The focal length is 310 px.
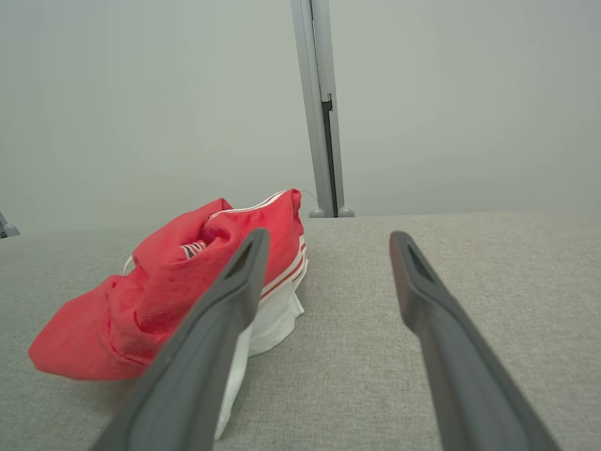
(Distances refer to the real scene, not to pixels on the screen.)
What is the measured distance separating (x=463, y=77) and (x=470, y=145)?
13.3cm

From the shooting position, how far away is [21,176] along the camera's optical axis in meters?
0.892

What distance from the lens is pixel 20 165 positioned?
2.857ft

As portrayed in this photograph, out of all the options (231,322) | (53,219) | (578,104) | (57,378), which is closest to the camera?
(231,322)

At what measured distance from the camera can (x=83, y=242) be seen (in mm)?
487

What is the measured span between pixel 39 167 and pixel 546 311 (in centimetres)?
111.6

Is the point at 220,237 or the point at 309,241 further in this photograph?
the point at 309,241

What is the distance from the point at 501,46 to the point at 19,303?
2.597 feet

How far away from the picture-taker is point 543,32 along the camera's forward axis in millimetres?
475

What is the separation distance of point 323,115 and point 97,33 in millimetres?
499

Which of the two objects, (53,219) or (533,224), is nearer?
(533,224)

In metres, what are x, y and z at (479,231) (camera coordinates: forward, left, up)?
(0.346, -0.214, -0.007)

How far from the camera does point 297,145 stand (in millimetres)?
680

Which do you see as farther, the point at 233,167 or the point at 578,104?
the point at 233,167

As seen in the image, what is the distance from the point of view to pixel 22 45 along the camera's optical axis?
70.4 centimetres

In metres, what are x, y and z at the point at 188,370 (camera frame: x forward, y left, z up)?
(0.063, 0.022, -0.029)

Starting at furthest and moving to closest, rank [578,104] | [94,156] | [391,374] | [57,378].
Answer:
[94,156] > [578,104] > [57,378] > [391,374]

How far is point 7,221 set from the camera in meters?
0.991

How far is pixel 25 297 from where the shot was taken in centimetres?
36.1

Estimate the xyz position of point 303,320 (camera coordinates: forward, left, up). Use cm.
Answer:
(25.8, -0.3, -7.9)

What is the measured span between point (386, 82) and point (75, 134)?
0.745 m

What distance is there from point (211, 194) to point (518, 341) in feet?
2.327

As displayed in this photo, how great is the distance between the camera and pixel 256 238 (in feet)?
0.333
